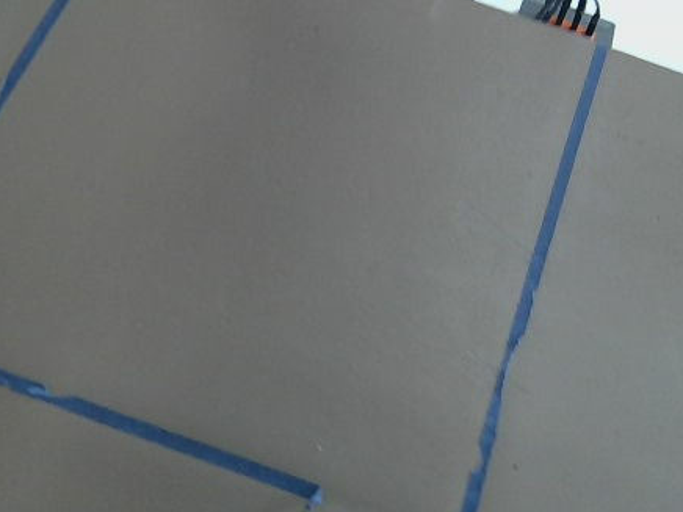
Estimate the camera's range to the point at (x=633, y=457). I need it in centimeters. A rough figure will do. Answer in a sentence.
The camera is 46 cm from the point at (x=633, y=457).
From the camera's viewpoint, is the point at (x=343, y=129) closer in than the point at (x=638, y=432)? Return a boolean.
false
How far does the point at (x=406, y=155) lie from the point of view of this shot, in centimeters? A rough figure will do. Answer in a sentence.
Its depth is about 53 cm.
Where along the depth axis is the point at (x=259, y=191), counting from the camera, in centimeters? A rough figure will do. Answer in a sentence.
The point at (x=259, y=191) sits about 52 cm away.
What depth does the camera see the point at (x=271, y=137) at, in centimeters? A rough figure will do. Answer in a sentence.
I'd say 53 cm.
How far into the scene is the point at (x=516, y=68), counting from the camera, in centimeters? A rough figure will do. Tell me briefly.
Roughly 57 cm.
